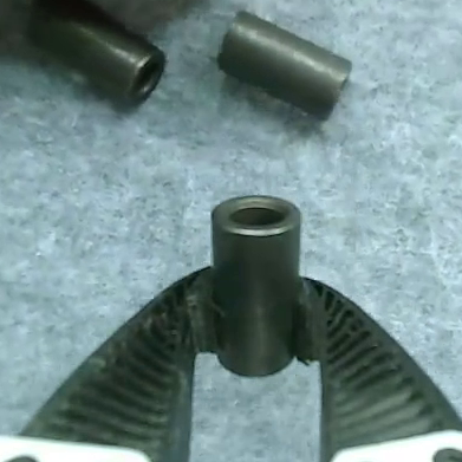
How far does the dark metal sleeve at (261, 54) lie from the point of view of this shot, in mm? 145
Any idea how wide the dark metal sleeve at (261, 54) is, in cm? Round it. 2
